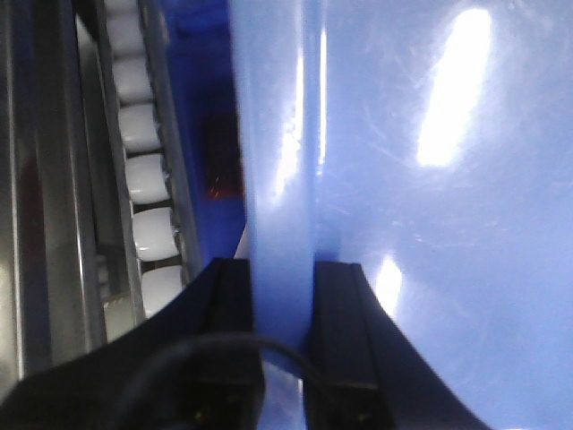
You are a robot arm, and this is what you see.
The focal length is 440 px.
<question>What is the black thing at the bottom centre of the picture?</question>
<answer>Your gripper's fingers</answer>
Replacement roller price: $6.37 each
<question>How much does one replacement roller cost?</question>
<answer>One replacement roller costs $6.37.</answer>
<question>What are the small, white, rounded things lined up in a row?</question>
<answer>Rollers in a track</answer>
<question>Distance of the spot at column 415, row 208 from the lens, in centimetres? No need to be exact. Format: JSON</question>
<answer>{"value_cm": 15}</answer>
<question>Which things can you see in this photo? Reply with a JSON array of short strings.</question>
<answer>["black gripper fingers", "shiny light blue panel", "row of white rollers", "metal rails", "dark curved cable"]</answer>
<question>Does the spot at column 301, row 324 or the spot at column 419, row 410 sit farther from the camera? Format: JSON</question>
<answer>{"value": "spot at column 301, row 324"}</answer>
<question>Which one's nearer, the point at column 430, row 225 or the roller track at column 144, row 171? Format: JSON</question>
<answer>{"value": "point at column 430, row 225"}</answer>
